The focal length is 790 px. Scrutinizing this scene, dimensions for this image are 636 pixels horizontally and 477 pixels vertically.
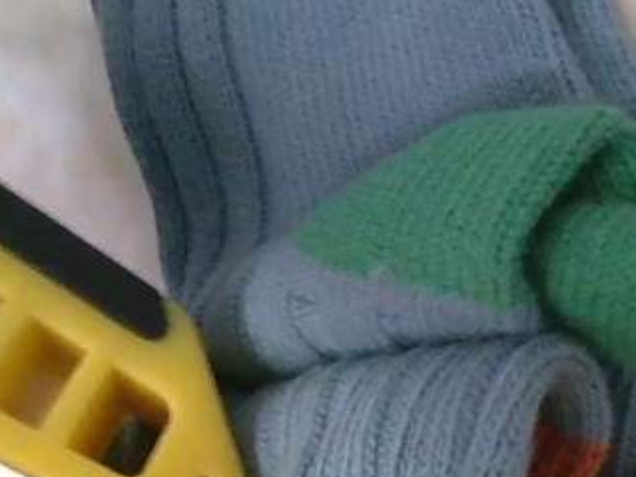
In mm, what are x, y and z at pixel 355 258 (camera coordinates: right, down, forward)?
(5, 2, 94)

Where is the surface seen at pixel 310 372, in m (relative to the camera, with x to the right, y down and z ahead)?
(-0.001, 0.017, 0.102)

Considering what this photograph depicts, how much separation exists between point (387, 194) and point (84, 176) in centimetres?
9.2

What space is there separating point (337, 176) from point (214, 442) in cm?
4.1

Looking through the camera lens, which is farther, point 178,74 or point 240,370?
point 178,74

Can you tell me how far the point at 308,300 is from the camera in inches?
3.91

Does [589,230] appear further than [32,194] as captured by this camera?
No

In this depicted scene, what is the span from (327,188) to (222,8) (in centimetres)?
3.6

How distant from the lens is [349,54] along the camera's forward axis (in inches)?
4.51

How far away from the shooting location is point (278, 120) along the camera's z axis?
124 millimetres

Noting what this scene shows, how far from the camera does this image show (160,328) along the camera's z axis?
101 mm

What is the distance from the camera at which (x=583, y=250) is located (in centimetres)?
7.9

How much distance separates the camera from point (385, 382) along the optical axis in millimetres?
85

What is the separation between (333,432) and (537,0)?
0.057 metres

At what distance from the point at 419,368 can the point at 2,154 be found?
5.21 inches

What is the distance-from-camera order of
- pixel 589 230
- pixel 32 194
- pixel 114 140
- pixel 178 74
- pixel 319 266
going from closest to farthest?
pixel 589 230, pixel 319 266, pixel 178 74, pixel 114 140, pixel 32 194

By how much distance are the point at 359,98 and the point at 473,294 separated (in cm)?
4.2

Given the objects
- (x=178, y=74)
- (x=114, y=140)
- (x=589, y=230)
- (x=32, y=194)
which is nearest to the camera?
(x=589, y=230)

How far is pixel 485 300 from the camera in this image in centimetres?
8.1

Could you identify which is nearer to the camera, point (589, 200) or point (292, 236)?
point (589, 200)

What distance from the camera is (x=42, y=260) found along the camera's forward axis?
0.096 meters

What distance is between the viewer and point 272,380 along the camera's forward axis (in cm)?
11.0

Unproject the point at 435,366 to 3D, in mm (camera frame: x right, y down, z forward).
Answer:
(13, 14, 82)
